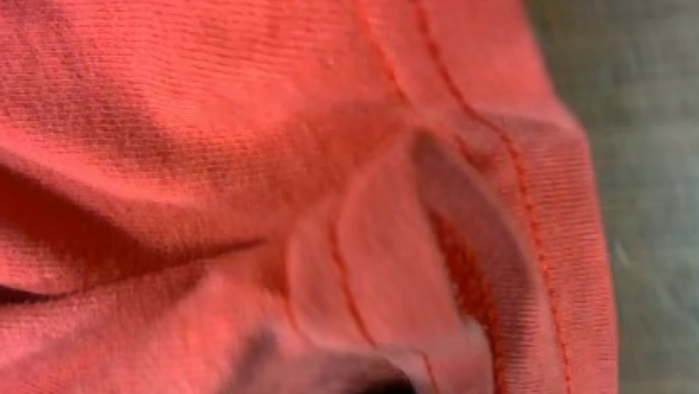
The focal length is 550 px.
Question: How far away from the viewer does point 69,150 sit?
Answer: 0.086 m.

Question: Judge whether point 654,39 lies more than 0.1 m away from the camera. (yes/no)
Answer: No.

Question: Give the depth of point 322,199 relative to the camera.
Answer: 0.079 m.

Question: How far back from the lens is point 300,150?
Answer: 0.077 m.

